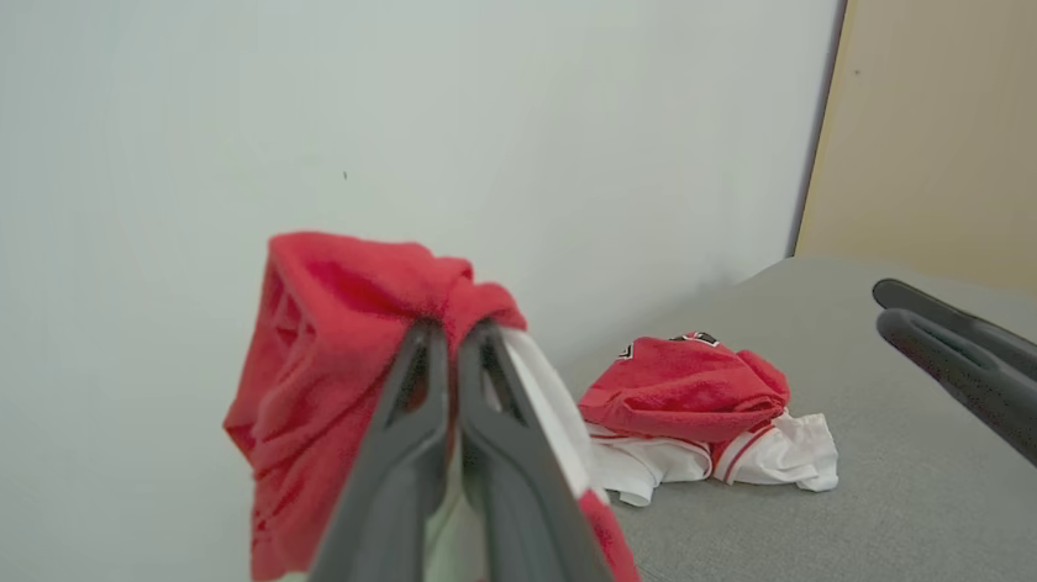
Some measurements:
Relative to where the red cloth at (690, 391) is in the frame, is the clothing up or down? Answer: Up
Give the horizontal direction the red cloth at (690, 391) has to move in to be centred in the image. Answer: Left
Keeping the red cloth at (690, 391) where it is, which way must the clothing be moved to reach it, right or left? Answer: Right
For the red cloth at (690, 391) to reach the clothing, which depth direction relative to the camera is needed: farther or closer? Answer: Closer
